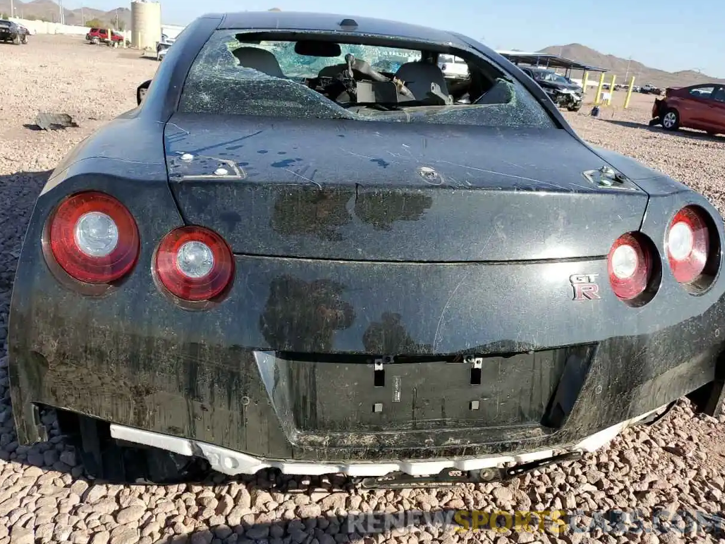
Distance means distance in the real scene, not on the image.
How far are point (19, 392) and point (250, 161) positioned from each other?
2.69 ft

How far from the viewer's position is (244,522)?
1.79 meters

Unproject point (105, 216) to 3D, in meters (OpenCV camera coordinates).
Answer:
(-0.62, -0.13, 1.36)

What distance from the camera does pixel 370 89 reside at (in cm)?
266

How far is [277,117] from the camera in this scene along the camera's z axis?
6.55 feet

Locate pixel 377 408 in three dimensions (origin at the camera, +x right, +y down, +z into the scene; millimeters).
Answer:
(38, 347, 1460)

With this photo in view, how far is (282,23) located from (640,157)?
978cm

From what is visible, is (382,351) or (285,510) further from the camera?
(285,510)

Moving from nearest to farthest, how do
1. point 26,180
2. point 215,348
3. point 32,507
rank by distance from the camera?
point 215,348 < point 32,507 < point 26,180

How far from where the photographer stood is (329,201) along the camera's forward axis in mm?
1364

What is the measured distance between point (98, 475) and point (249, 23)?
1923mm

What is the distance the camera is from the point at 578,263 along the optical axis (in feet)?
4.83

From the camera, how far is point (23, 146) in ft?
22.3

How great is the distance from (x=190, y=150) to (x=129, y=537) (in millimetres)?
1146

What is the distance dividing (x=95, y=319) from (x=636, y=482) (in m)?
1.91

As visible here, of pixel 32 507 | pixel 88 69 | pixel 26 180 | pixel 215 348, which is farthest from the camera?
pixel 88 69

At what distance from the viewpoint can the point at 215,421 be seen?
1393 mm

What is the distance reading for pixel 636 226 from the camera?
153 cm

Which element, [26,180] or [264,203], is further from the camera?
[26,180]

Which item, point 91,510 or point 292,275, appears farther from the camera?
point 91,510

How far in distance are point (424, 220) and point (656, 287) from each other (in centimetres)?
69

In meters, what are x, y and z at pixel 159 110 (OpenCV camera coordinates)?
(-0.70, -0.55, 1.95)

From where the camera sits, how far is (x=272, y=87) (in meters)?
2.10
